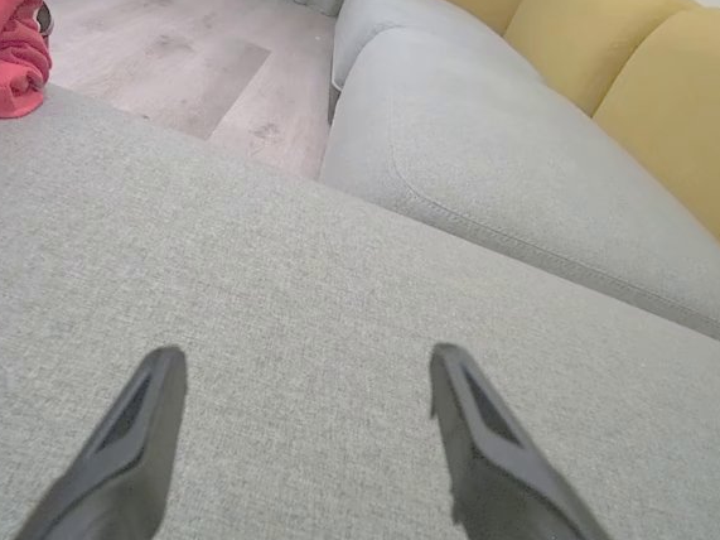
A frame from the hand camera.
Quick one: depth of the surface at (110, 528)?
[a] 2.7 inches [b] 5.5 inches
a
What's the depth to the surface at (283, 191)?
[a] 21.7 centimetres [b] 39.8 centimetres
b
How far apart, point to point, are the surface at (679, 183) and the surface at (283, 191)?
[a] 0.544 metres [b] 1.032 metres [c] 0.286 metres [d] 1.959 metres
b
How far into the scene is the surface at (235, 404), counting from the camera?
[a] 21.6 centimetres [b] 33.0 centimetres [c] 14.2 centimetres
a
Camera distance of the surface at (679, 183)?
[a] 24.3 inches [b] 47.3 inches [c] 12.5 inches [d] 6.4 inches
b
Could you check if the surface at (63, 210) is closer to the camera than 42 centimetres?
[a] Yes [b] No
a
